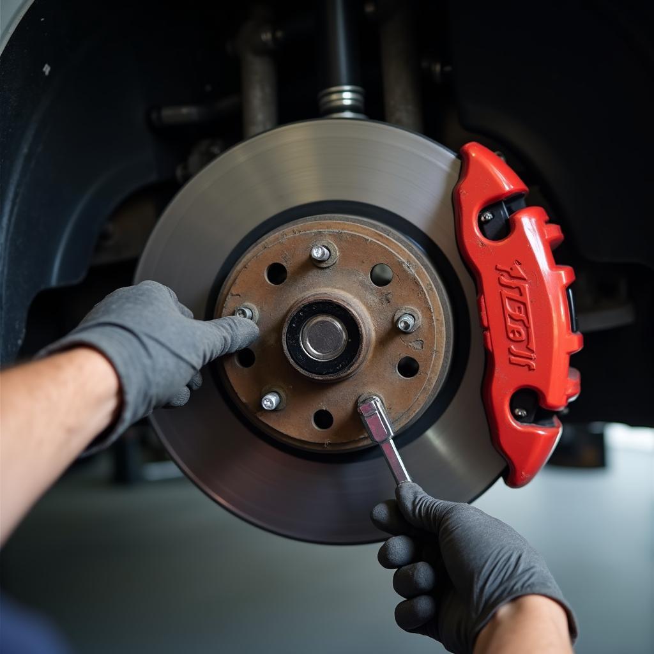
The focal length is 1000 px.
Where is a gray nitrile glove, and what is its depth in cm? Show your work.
Position in the image: (155, 346)
Opposite edges: (39, 354), (257, 336)
Size in the image = sqrt((257 - 39)^2 + (354 - 336)^2) = 219 px
Actual size: about 15.0 cm
Distance from the camera = focal length * actual size / size in the image = 1000 * 15.0 / 219 = 68.5 cm
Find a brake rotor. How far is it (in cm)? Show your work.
Position in the image: (365, 234)
Opposite edges: (313, 122), (343, 541)
Size in the image = sqrt((343 - 313)^2 + (541 - 122)^2) = 420 px
Actual size: about 33.3 cm
Distance from the camera = focal length * actual size / size in the image = 1000 * 33.3 / 420 = 79.3 cm
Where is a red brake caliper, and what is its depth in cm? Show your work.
Position in the image: (517, 310)
Opposite edges: (490, 151), (540, 467)
Size in the image = sqrt((540 - 490)^2 + (467 - 151)^2) = 320 px
Actual size: about 24.3 cm
Distance from the camera = focal length * actual size / size in the image = 1000 * 24.3 / 320 = 75.9 cm
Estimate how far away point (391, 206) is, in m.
0.79
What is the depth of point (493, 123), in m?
0.85
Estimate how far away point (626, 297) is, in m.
0.91
